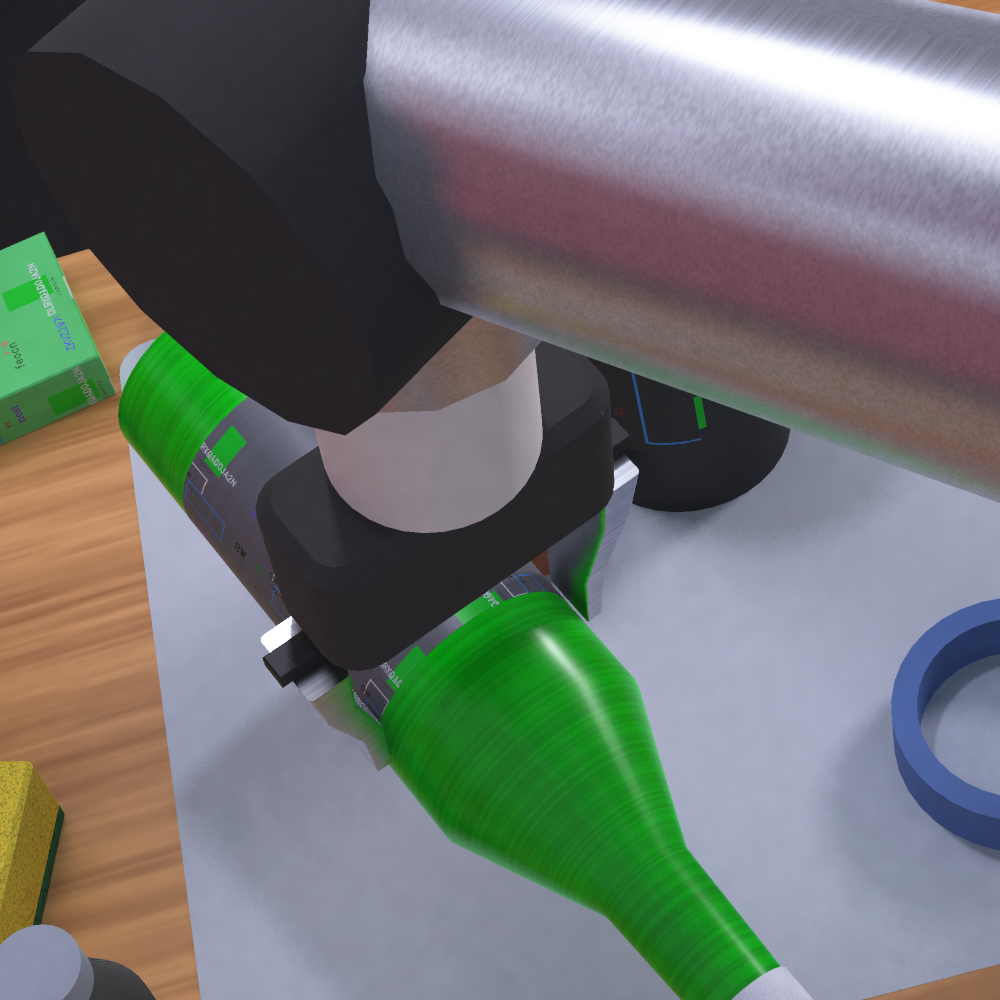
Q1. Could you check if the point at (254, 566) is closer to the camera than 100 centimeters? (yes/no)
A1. yes

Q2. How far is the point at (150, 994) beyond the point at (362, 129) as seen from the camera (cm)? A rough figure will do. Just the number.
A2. 32

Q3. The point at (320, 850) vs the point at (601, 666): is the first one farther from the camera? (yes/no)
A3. yes

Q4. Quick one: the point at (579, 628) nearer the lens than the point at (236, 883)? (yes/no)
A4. yes

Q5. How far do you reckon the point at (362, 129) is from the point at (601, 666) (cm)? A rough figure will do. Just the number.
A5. 31

